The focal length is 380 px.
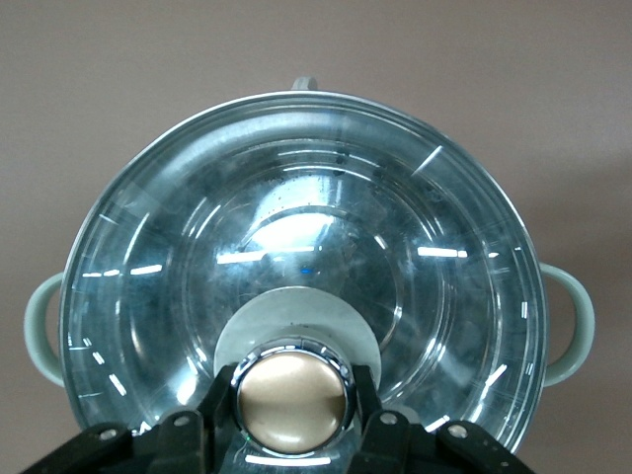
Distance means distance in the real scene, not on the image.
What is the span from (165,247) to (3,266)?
229 millimetres

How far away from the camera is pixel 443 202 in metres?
0.20

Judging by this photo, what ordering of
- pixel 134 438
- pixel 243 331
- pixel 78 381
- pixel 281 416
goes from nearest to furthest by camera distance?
pixel 134 438, pixel 281 416, pixel 243 331, pixel 78 381

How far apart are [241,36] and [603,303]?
0.38 meters

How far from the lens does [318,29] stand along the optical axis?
31.0cm

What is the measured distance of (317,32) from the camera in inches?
12.21

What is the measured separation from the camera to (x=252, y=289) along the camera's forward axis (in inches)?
8.73

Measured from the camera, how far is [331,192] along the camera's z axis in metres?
0.22

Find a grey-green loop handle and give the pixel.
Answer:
(580, 321)

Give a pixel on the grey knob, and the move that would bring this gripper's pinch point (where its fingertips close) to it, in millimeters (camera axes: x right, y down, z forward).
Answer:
(290, 397), offset (0, -6, -27)

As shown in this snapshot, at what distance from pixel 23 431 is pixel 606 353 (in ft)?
1.72

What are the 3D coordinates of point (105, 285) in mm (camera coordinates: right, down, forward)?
(-111, 23, 198)

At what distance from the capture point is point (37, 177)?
324 millimetres

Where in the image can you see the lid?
(296, 218)

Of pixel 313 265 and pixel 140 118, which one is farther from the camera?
pixel 140 118

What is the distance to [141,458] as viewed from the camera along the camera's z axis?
10.5 centimetres

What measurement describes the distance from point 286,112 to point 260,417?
5.16 inches

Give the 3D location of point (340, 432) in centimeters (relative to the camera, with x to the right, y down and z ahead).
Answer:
(0.8, 7.0, 13.9)

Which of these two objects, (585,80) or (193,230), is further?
(585,80)

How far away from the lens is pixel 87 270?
191mm
